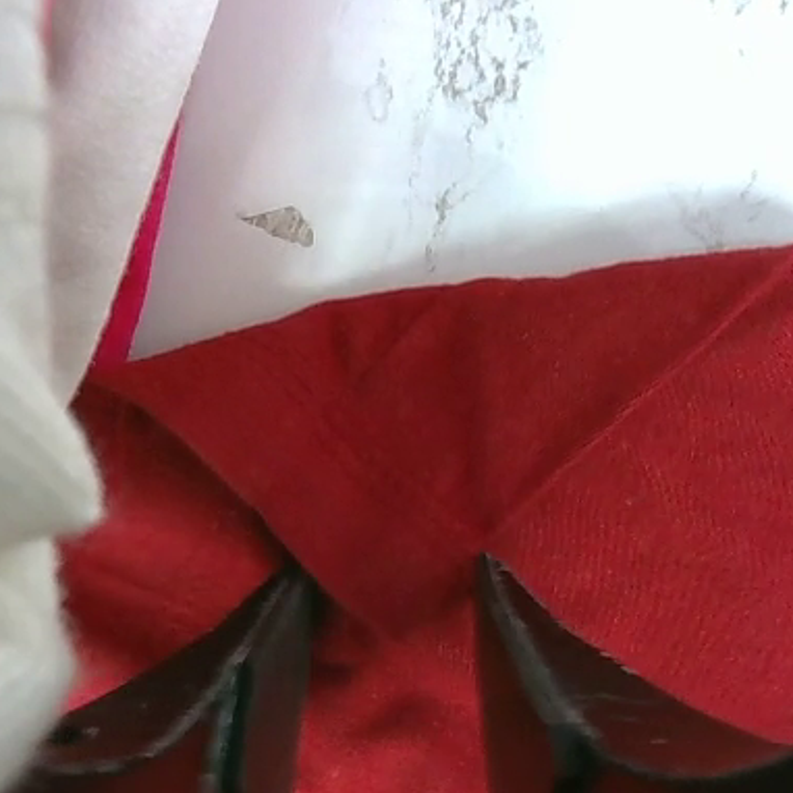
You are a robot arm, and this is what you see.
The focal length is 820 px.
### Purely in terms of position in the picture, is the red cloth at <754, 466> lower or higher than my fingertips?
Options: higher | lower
higher

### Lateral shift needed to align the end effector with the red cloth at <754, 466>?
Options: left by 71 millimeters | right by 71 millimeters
right by 71 millimeters

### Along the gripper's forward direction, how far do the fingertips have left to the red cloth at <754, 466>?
21 millimeters

